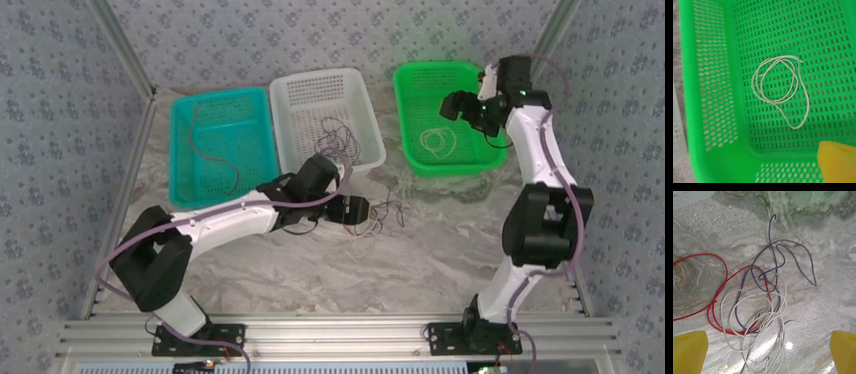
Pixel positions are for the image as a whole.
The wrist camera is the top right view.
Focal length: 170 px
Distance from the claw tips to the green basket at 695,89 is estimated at 155mm.
